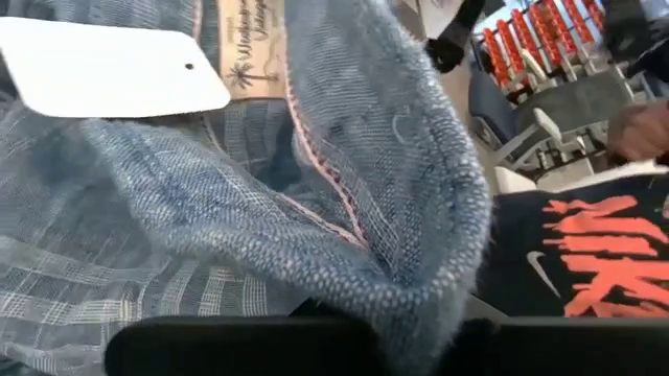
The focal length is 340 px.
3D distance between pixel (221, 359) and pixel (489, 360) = 1.2 inches
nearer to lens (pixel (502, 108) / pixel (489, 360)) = Pixel (489, 360)
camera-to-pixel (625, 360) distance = 1.4 inches
